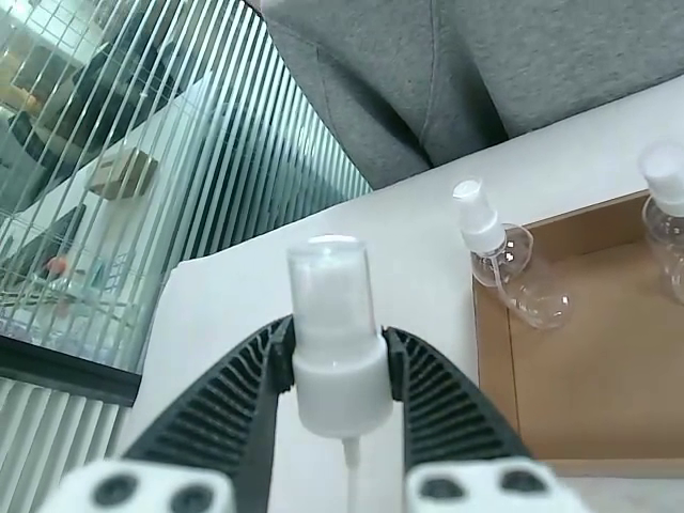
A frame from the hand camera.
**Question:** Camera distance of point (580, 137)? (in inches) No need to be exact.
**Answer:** approx. 16 in

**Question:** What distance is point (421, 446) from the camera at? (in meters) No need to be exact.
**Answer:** approx. 0.09 m

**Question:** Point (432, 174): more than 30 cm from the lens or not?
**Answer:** yes

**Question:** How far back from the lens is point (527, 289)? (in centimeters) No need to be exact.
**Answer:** approx. 30 cm

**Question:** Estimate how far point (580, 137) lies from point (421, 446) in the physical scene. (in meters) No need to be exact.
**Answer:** approx. 0.38 m

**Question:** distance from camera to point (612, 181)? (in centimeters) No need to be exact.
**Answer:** approx. 36 cm

